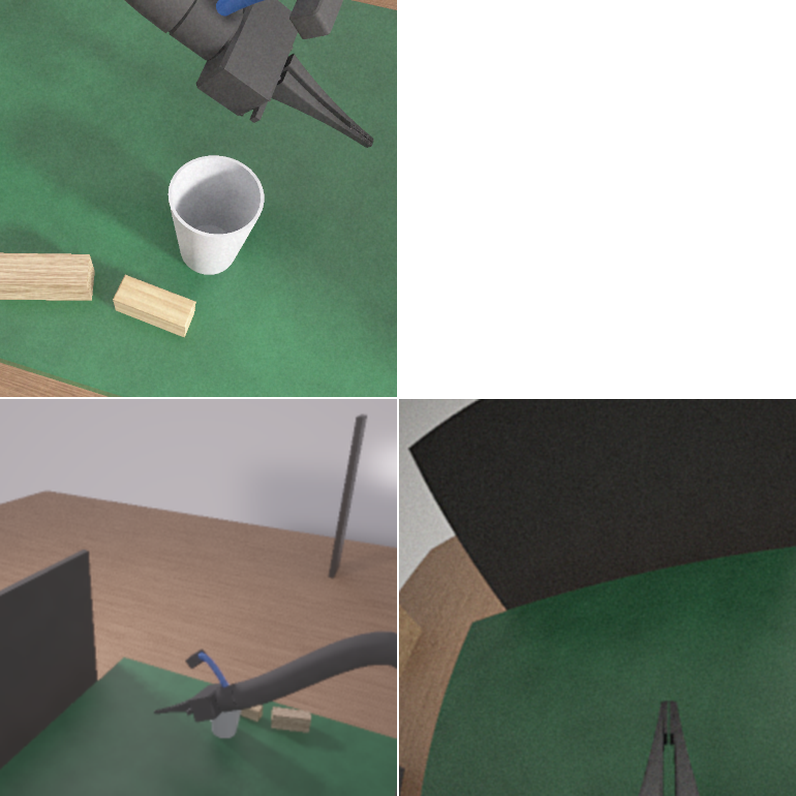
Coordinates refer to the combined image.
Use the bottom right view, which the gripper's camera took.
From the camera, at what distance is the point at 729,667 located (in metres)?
0.255

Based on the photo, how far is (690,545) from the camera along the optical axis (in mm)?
506

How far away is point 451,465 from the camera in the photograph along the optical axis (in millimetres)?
435

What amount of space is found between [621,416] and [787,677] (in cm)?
40.3

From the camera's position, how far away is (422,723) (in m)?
1.719

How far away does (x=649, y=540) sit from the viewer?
510 millimetres

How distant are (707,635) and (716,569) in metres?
0.119

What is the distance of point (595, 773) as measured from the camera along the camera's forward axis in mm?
228

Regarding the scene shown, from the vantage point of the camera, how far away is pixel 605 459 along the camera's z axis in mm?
423

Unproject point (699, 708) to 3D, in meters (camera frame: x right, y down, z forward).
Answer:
(0.090, 0.100, 0.236)

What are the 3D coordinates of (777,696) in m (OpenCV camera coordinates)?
(0.158, 0.086, 0.213)

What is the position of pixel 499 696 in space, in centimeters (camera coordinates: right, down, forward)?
(-12.9, 11.8, 34.5)

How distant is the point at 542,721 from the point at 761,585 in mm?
303

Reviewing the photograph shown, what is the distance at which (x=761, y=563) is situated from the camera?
35.0 centimetres

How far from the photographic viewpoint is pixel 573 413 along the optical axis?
14.94 inches
